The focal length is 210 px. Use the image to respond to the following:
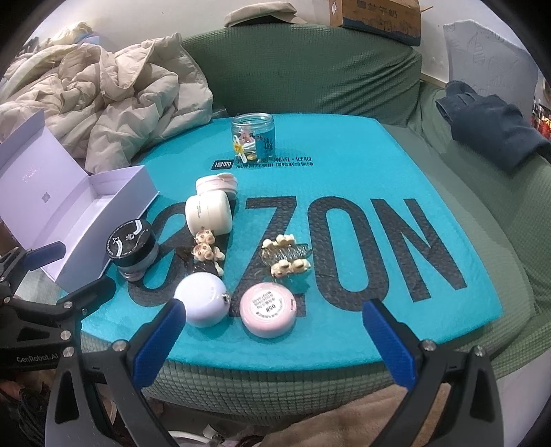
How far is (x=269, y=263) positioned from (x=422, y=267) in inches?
7.11

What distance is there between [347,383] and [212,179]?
270 millimetres

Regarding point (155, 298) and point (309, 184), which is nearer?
point (155, 298)

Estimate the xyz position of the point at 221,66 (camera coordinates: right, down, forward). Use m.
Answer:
(-0.158, -0.516, 0.469)

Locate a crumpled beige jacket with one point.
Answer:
(114, 96)

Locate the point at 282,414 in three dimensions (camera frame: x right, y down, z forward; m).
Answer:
(0.010, 0.195, 0.174)

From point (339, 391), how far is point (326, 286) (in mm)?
109

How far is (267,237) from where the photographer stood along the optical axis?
0.822ft

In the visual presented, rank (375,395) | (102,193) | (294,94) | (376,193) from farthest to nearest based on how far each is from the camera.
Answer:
1. (294,94)
2. (102,193)
3. (376,193)
4. (375,395)

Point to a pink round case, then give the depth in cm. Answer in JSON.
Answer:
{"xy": [269, 304], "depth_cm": 17.2}

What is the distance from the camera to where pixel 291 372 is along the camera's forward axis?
15.9cm

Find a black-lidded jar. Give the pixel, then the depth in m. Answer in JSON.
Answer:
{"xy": [132, 246], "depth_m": 0.197}

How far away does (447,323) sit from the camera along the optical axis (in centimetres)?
15.5

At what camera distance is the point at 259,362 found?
157mm

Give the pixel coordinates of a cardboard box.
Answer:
(378, 17)

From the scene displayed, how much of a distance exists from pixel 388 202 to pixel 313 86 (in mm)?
481

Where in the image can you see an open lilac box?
[86, 209]

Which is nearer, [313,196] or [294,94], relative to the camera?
[313,196]

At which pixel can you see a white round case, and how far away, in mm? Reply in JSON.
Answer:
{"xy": [203, 299], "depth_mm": 163}

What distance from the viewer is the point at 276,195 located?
301 millimetres

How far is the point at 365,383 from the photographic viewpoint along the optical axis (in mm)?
154

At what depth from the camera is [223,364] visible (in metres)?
0.156

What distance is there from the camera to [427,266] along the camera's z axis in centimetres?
20.5
